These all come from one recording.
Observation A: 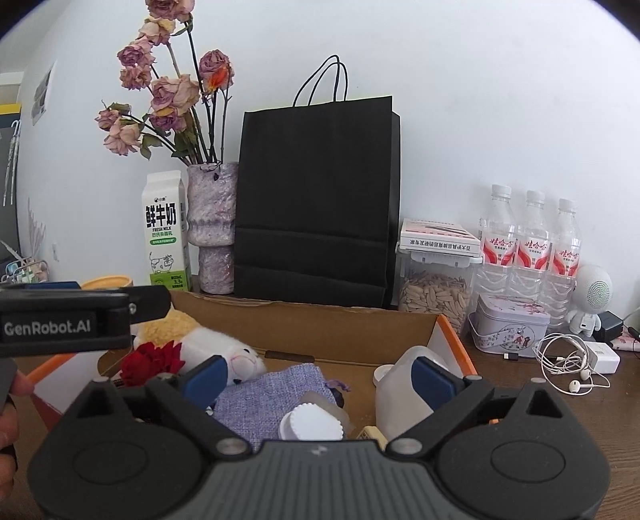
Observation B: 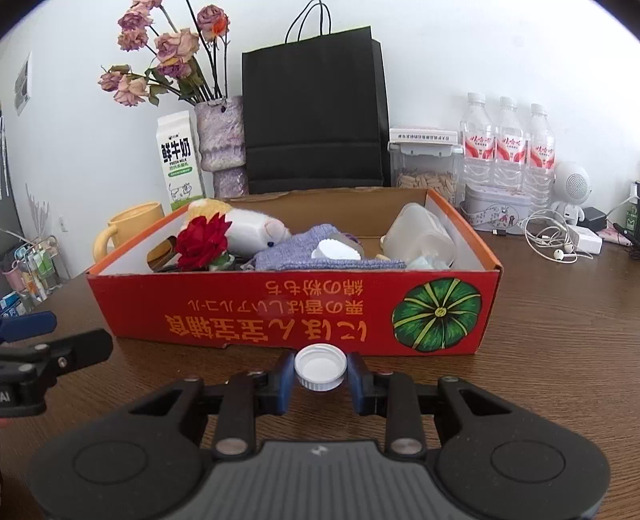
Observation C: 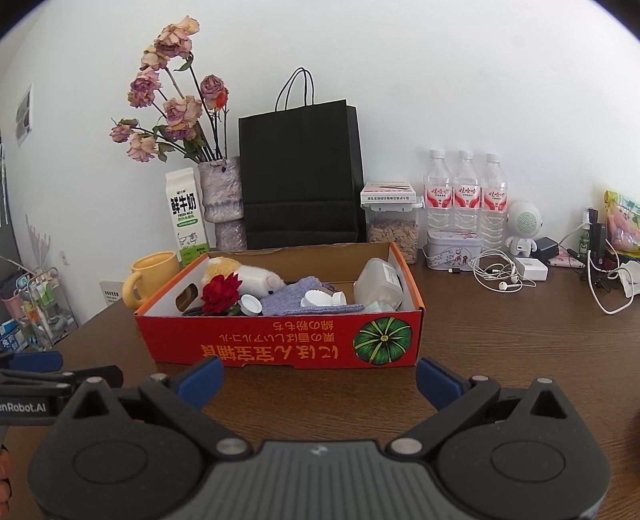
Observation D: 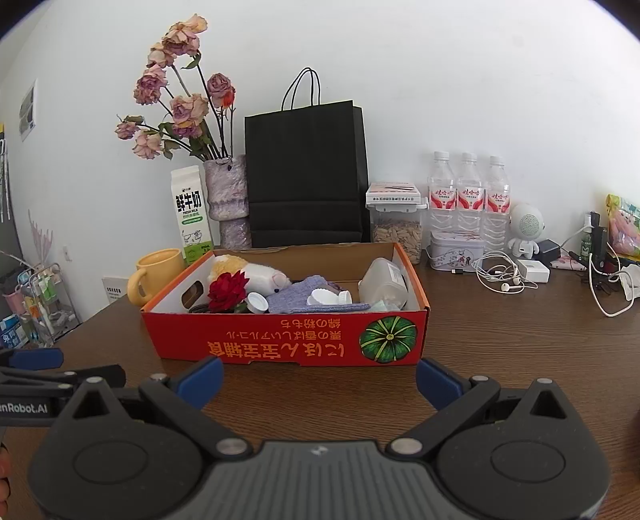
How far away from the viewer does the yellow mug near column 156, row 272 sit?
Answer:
about 0.473m
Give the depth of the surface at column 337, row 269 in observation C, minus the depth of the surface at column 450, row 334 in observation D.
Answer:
0.148m
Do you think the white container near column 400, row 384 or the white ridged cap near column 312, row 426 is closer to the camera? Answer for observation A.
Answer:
the white ridged cap
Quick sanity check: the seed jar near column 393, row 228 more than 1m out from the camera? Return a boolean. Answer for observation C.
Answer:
false
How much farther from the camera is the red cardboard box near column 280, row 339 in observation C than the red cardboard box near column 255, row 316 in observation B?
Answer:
0.101m
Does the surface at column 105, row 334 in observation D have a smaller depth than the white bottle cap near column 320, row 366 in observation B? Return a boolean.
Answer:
false
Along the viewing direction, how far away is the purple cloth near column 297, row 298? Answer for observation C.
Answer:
about 0.375m
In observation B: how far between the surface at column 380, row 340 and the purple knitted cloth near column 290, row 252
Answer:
about 0.121m
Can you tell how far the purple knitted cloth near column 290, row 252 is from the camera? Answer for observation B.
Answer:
about 0.269m
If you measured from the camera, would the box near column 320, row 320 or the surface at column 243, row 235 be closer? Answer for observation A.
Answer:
the box near column 320, row 320
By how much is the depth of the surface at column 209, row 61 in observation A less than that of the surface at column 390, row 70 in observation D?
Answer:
0.188m
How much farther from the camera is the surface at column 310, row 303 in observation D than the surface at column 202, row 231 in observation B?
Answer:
0.111m
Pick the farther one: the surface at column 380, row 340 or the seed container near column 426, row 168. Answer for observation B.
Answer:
the seed container near column 426, row 168
